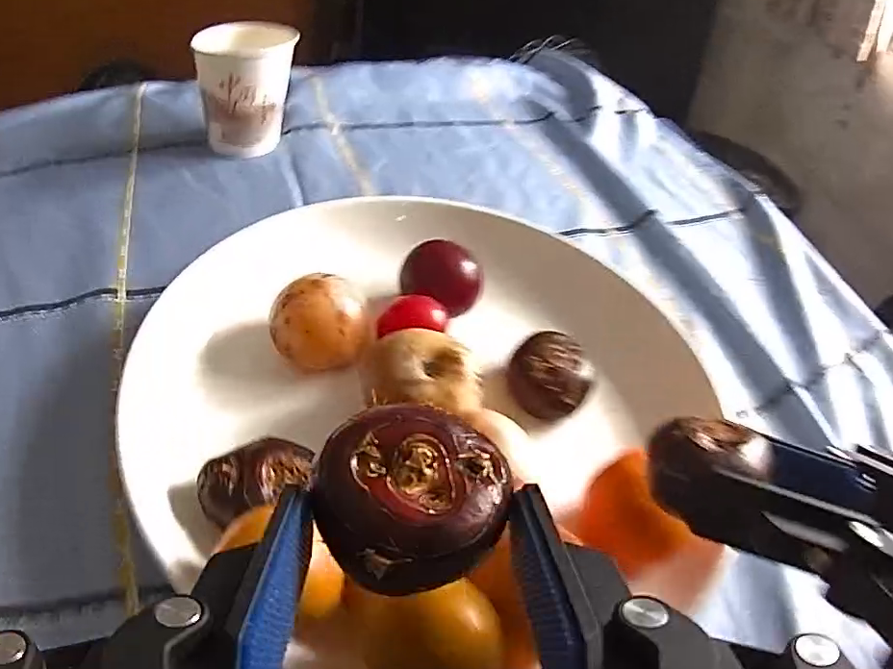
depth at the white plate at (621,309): 294mm
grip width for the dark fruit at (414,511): 40mm
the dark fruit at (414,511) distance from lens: 109mm
